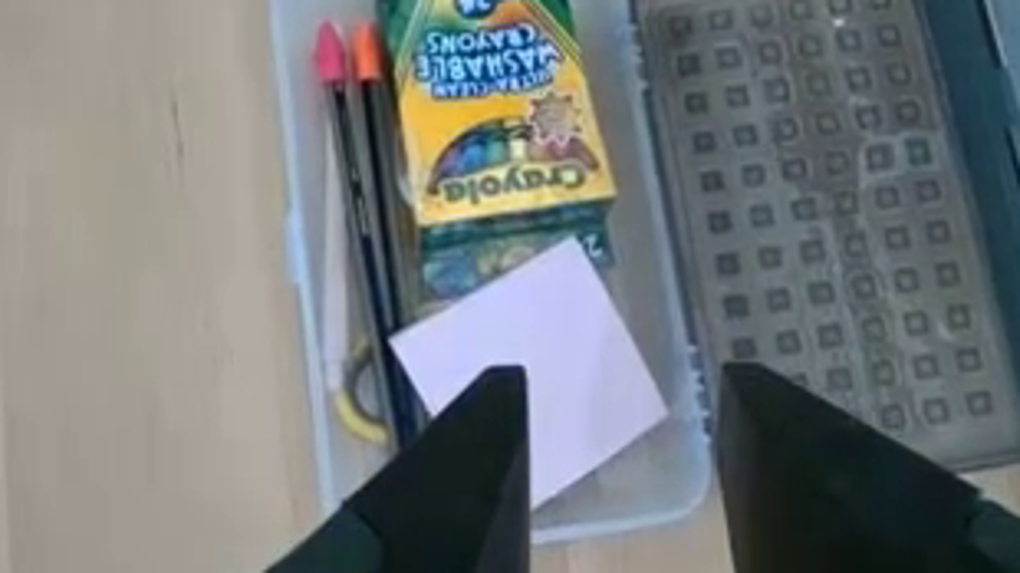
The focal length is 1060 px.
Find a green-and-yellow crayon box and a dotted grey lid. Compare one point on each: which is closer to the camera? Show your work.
Green-and-yellow crayon box: pixel (498, 107), depth ≈ 38.5 cm
Dotted grey lid: pixel (863, 238), depth ≈ 42.4 cm
Compare the depths: 38.5 < 42.4
Closer: green-and-yellow crayon box
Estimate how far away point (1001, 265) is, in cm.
41.1
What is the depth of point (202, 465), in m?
0.374
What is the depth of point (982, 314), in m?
0.416
